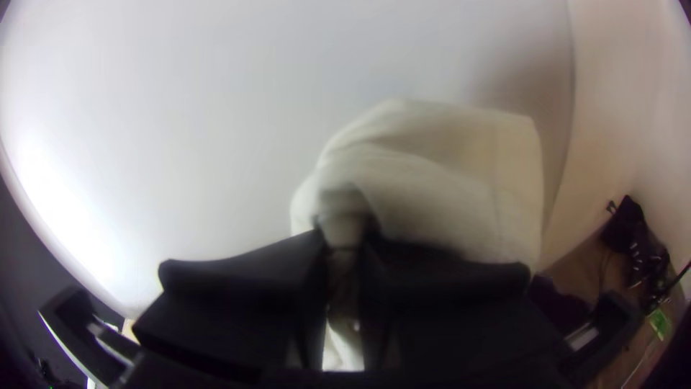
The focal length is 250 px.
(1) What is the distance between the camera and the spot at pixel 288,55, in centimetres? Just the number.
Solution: 25.8
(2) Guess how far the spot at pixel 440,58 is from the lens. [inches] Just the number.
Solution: 9.9
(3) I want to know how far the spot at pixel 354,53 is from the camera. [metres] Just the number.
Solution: 0.253
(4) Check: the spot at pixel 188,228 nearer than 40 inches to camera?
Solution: Yes.
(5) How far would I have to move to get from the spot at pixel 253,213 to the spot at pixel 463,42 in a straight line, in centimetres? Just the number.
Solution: 39.1
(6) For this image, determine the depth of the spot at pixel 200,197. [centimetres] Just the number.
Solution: 37.0
